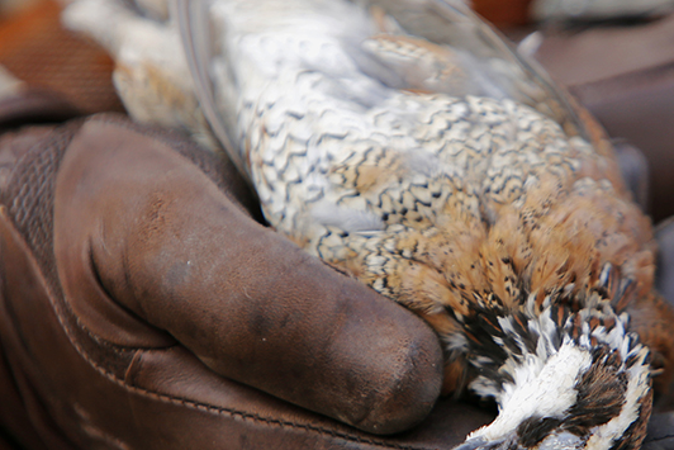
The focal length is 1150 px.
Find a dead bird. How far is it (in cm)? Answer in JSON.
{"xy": [362, 147], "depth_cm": 26.7}
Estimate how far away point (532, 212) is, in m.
0.26
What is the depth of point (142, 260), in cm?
25.9
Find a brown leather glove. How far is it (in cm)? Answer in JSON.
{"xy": [212, 340], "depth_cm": 25.3}
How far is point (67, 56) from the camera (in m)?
0.46
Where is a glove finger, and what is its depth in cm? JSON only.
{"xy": [229, 285], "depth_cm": 25.0}
